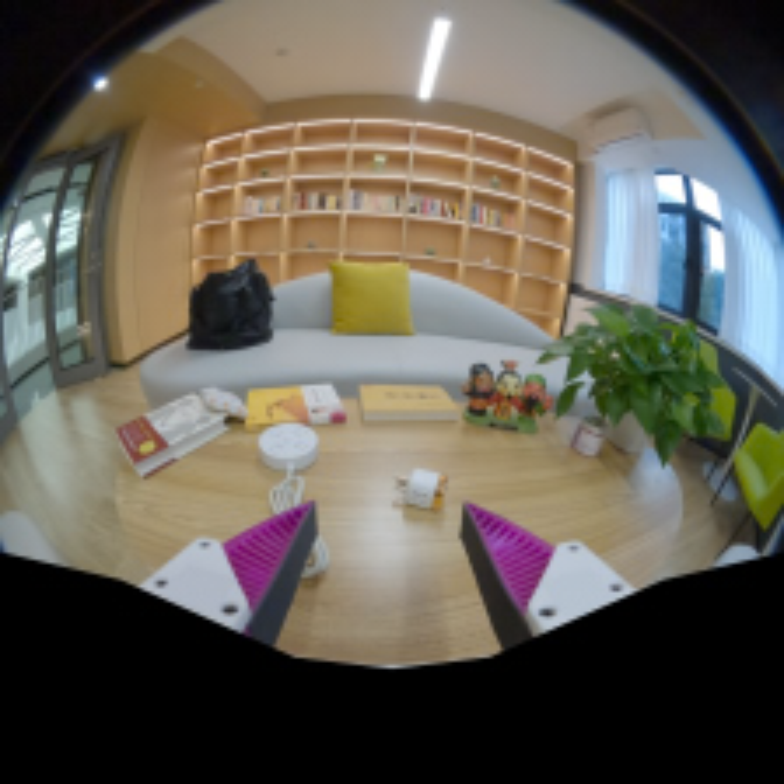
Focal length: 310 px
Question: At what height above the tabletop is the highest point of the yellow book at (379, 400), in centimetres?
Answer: It reaches 2.4 cm.

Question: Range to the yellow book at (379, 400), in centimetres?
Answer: Roughly 64.7 cm from the viewpoint.

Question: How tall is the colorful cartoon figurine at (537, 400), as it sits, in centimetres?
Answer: It stands 10.7 cm high.

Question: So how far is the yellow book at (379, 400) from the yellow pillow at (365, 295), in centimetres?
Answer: Looks like 89.3 cm.

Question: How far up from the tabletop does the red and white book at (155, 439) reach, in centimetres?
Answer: I'd say 4.0 cm.

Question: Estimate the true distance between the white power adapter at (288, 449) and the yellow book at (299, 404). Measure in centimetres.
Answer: 17.4 cm or so.

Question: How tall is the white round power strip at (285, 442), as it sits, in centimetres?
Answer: It's 2.9 cm tall.

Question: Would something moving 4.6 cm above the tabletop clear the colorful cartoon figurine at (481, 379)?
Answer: No.

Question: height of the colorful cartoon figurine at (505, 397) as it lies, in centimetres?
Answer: I'd say 11.8 cm.

